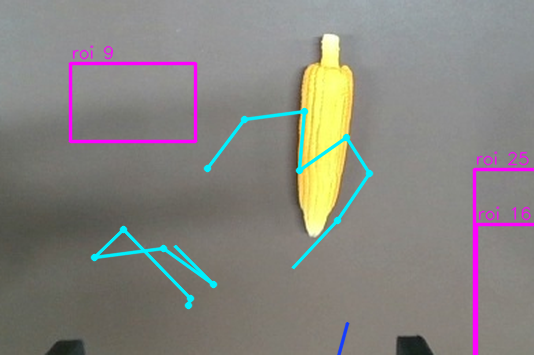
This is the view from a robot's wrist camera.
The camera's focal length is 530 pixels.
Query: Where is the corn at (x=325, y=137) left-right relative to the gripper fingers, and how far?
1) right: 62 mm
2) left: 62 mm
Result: 1) right: 62 mm
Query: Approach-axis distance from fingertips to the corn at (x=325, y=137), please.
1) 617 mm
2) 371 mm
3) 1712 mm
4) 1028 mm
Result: 2) 371 mm
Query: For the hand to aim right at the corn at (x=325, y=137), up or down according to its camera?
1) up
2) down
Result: 1) up
